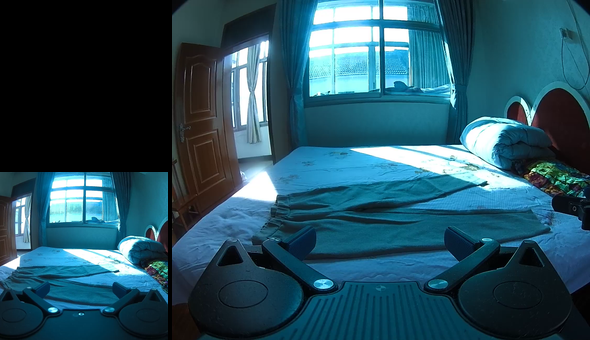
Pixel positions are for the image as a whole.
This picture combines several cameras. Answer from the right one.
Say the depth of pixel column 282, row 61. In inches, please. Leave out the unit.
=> 58.4
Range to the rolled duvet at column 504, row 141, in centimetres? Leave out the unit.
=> 92.0
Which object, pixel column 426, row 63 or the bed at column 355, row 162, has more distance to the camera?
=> pixel column 426, row 63
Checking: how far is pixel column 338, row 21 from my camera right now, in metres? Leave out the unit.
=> 1.518
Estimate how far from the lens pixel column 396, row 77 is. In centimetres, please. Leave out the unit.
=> 213.8
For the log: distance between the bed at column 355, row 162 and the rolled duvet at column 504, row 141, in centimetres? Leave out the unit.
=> 86.9
